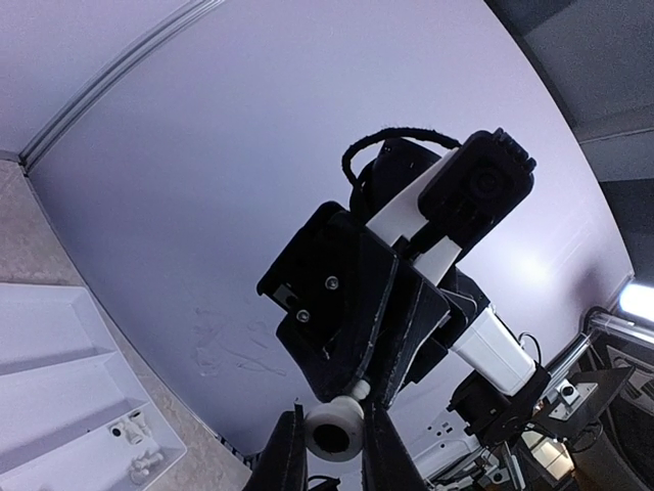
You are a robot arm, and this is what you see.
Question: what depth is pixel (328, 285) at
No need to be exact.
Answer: About 17 centimetres from the camera.

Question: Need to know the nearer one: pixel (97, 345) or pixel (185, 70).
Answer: Pixel (97, 345) is the nearer one.

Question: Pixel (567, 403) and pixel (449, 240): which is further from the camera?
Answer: Pixel (567, 403) is the farther one.

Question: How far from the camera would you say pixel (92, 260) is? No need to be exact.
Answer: About 56 centimetres.

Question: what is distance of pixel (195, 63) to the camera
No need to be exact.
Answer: Roughly 55 centimetres.

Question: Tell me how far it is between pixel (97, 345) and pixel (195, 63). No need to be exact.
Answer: I'd say 49 centimetres.

